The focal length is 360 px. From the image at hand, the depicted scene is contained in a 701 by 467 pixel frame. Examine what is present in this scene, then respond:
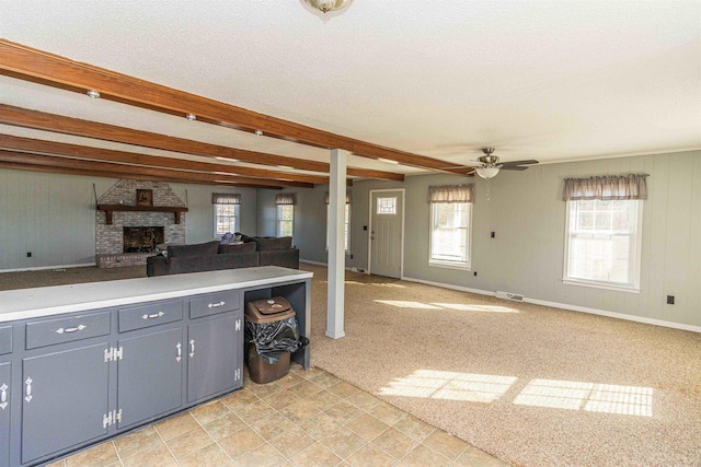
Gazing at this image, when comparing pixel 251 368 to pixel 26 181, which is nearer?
pixel 251 368

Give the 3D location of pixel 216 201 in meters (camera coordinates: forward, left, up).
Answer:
(11.05, 4.09, 0.97)

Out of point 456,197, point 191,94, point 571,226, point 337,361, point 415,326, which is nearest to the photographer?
point 191,94

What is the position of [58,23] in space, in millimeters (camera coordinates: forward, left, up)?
(1752, 1409, 1015)

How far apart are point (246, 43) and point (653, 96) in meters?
2.84

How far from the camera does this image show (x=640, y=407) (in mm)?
2727

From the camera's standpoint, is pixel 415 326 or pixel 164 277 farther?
pixel 415 326

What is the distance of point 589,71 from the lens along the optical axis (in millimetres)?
2211

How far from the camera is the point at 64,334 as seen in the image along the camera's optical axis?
2018 mm

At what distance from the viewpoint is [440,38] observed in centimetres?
183

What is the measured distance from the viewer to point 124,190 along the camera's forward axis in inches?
364

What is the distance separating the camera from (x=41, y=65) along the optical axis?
2082mm

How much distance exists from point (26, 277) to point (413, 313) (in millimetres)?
7639

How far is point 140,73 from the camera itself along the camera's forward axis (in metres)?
2.35

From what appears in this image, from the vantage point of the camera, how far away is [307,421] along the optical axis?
250 cm

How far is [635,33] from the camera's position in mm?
1747

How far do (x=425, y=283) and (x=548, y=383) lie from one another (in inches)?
170

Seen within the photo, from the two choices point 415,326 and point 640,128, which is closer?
point 640,128

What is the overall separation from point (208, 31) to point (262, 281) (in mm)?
1850

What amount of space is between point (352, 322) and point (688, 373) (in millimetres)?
3377

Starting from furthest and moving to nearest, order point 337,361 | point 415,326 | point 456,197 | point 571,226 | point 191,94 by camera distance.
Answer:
point 456,197 → point 571,226 → point 415,326 → point 337,361 → point 191,94

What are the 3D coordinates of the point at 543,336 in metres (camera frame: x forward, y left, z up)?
(4.30, -2.29, -1.22)

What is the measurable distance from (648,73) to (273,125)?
279cm
